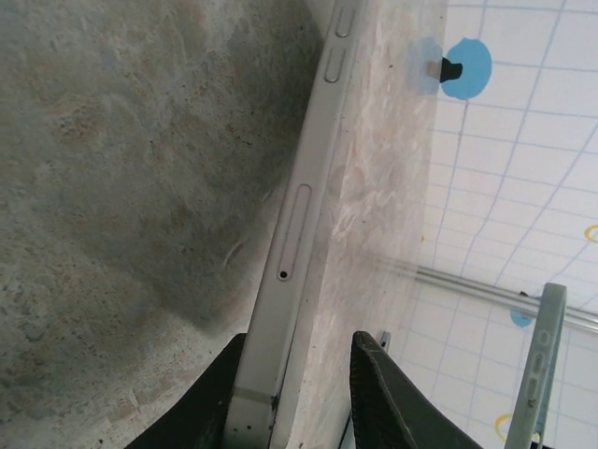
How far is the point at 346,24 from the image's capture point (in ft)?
0.343

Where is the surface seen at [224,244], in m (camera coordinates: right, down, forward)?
(-0.022, 0.006, 0.113)

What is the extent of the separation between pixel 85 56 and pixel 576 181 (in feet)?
2.143

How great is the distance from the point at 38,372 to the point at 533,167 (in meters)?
0.636

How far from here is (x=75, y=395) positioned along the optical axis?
7.6 cm

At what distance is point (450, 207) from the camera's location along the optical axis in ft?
2.333

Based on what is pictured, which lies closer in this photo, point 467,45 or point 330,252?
point 330,252

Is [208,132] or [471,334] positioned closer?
[208,132]

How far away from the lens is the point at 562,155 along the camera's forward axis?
50.8cm

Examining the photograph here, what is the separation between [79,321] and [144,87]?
48 mm

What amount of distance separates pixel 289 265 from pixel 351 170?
0.147 metres

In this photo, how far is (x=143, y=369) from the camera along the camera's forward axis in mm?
93

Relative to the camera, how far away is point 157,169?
8.1 cm

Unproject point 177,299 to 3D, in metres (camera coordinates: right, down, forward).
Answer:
(-0.033, 0.020, 0.098)

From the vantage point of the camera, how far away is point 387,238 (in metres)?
0.385

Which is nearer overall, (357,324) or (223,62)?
(223,62)

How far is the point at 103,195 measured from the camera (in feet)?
0.231
